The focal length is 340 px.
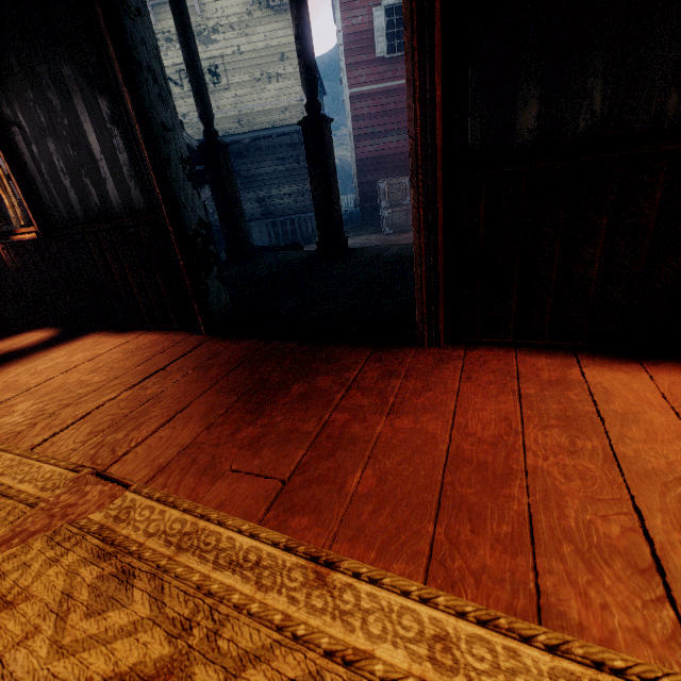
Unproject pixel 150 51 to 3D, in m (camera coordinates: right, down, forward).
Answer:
(-1.11, -1.70, 2.00)

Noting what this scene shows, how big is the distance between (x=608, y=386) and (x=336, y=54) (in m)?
68.9

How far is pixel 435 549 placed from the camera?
868mm

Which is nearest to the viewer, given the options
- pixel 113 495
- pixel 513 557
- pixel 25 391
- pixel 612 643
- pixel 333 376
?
pixel 612 643

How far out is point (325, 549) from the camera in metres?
0.89

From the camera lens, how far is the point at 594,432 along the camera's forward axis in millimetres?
1153

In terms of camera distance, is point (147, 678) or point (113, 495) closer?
point (147, 678)

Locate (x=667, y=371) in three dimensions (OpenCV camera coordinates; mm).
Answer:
(1343, 129, 1397)

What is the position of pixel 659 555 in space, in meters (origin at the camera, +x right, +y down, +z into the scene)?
(0.74, 0.50, 0.79)

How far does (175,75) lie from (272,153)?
14.4ft

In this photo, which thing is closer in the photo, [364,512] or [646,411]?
[364,512]

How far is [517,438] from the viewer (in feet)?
3.85

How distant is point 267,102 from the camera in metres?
13.1

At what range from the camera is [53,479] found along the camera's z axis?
1.28 metres

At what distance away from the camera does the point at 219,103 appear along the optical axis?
518 inches

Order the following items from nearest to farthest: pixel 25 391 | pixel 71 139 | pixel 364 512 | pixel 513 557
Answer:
pixel 513 557 → pixel 364 512 → pixel 25 391 → pixel 71 139

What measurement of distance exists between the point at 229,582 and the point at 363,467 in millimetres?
498

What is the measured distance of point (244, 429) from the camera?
4.69ft

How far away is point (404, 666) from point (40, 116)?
350cm

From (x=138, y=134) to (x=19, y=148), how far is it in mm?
1353

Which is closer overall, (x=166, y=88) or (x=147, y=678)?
(x=147, y=678)

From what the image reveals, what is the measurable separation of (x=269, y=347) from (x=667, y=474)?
1.86 m

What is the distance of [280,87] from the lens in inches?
506
